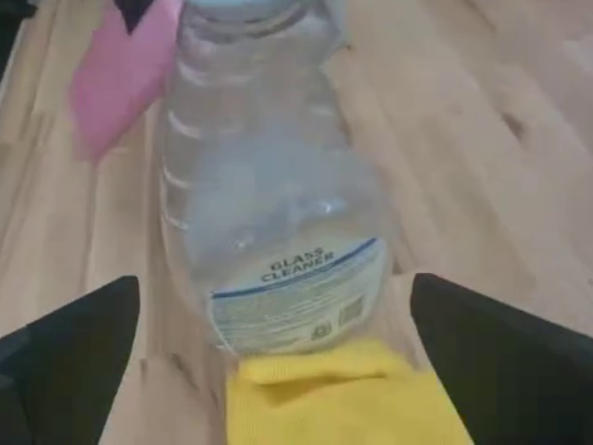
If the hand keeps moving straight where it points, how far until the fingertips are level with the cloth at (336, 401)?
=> about 8.0 centimeters
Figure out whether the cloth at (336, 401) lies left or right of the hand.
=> right
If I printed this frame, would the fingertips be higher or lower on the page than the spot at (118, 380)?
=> higher
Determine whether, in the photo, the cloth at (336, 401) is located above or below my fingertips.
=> below
